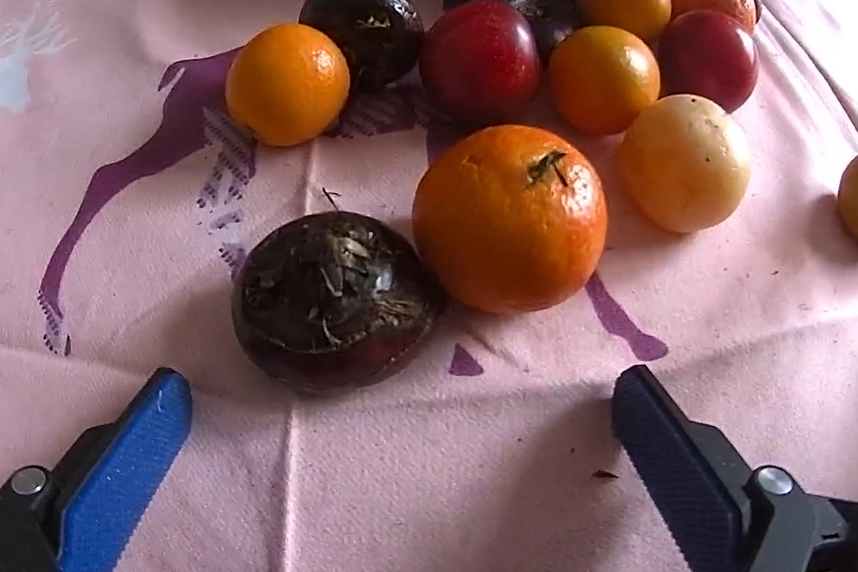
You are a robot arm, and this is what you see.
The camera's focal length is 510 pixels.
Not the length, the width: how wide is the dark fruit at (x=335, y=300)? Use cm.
4.0cm
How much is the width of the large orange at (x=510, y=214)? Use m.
0.043m
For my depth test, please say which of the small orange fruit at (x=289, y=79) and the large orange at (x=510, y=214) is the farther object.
the small orange fruit
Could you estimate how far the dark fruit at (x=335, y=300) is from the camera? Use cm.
9.9cm
